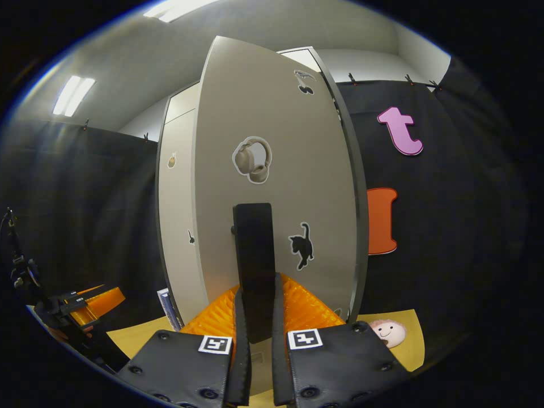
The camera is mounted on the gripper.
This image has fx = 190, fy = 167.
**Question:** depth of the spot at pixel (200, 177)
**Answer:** Roughly 12.2 cm.

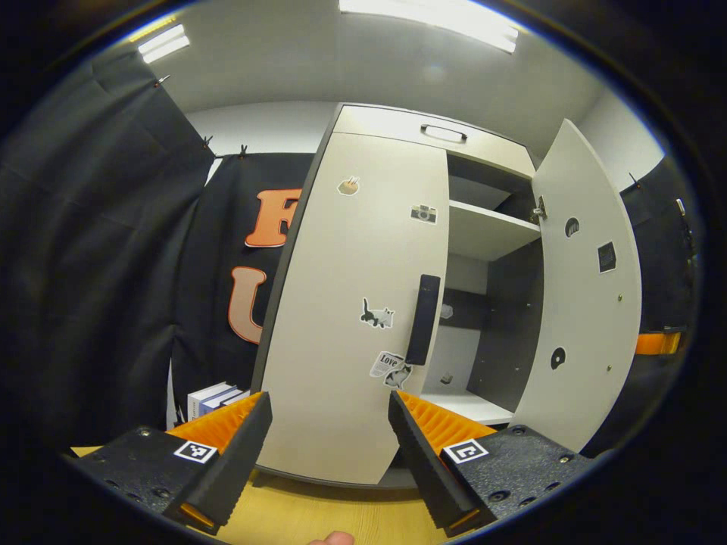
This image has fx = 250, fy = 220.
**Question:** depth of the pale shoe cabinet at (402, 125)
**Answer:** Roughly 48.4 cm.

